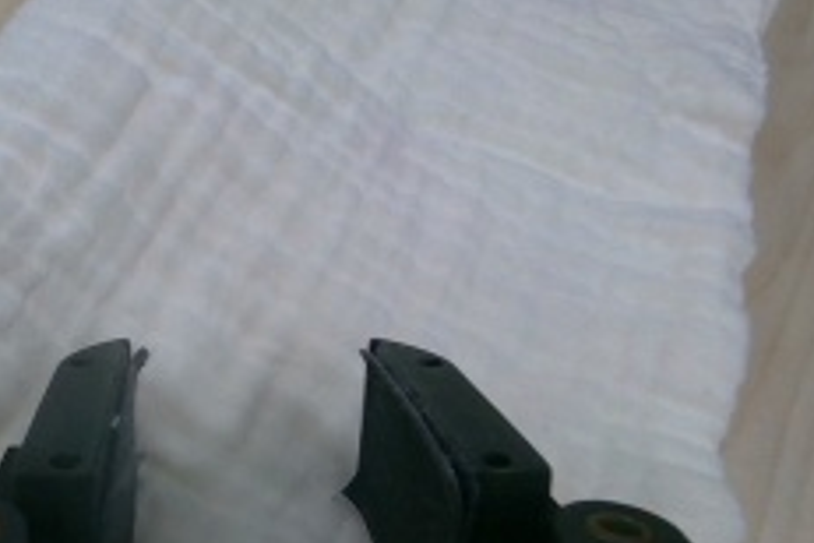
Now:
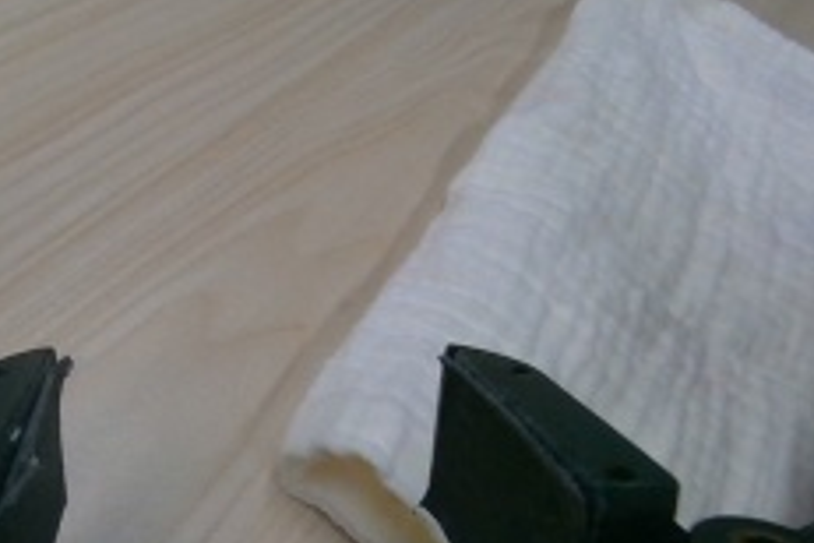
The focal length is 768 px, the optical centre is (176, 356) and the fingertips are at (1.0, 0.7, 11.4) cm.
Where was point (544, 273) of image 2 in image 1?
[145, 34]
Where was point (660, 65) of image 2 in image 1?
out of view
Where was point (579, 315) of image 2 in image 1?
[202, 86]
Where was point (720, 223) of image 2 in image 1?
out of view
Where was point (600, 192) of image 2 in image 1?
out of view
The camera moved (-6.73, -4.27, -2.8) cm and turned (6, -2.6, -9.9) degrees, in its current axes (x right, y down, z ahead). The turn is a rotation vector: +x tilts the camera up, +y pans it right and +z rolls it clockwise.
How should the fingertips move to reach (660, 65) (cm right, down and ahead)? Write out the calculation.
Match in image 1: out of view, so can't triangulate
Depth ≈ 26.1 cm
Right of the camera ≈ 16.6 cm
Down from the camera ≈ -10.0 cm
Offset = (right, down, depth) − fingertips = (16.6, -10.0, 26.1) − (1.0, 0.7, 11.4) = (15.6, -10.7, 14.7) cm
If I closed now, would that point be between the fingertips? no
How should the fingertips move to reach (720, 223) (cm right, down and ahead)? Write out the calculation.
Match in image 1: out of view, so can't triangulate
Depth ≈ 23.3 cm
Right of the camera ≈ 16.7 cm
Down from the camera ≈ -4.1 cm
Offset = (right, down, depth) − fingertips = (16.7, -4.1, 23.3) − (1.0, 0.7, 11.4) = (15.7, -4.8, 11.9) cm
If I closed now, would that point be between the fingertips? no
